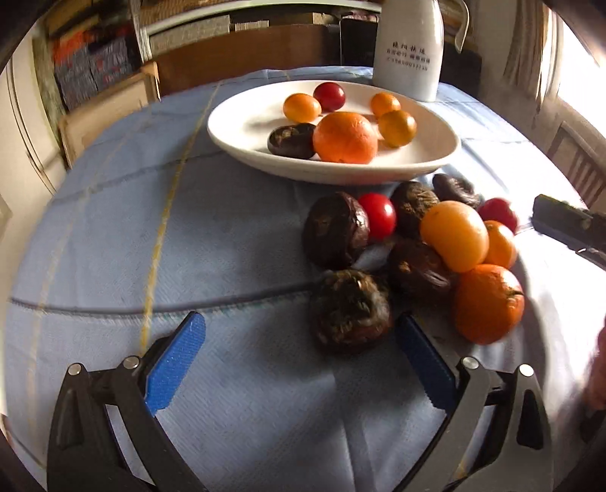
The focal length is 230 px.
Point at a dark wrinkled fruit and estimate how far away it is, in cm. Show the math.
Position in the image: (335, 229)
Edges: (319, 266), (353, 198)
Size in the image = √((353 - 319)² + (266 - 198)²) = 76 px
Physical size ≈ 4.0 cm
Depth = focal length · physical size / size in the image = 230 · 4.0 / 76 = 12.1 cm
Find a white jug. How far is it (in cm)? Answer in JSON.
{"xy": [411, 67], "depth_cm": 29.1}
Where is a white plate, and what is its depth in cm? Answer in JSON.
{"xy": [241, 125], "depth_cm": 22.4}
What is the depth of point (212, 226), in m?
0.159
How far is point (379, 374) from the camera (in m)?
0.098
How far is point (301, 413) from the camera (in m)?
0.089
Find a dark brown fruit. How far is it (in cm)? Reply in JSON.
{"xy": [413, 198], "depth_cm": 13.8}
